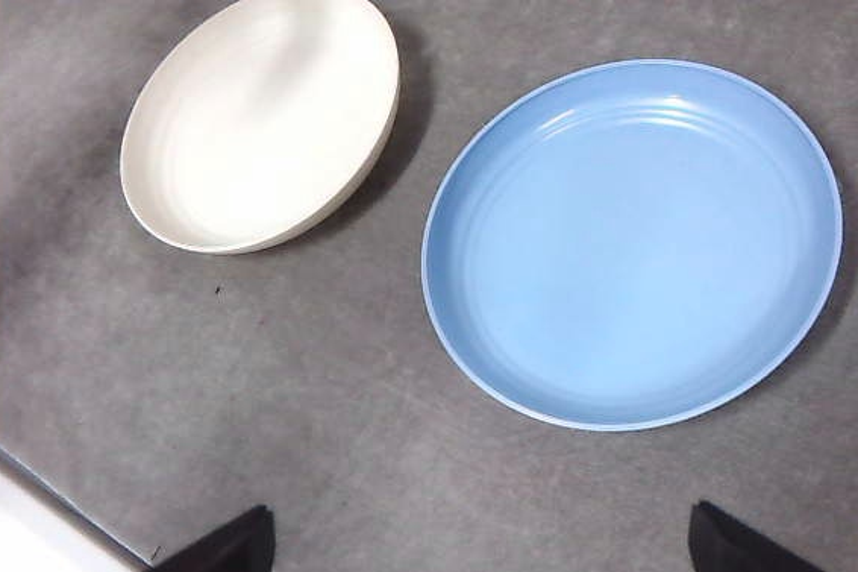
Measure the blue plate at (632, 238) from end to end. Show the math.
Actual size ≈ 19.7 cm
Edges: (423, 245), (840, 245)
Size in pixels = 840 − 423 = 417 px
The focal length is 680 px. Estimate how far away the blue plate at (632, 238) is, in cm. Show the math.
Distance from the camera = focal length × actual size / size in pixels = 680 × 19.7 / 417 = 32.1 cm
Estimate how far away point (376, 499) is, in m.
0.349
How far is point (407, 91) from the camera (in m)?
0.436
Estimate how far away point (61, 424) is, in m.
0.428
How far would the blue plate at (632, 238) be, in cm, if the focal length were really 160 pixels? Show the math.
Distance from the camera = focal length × actual size / size in pixels = 160 × 19.7 / 417 = 7.6 cm
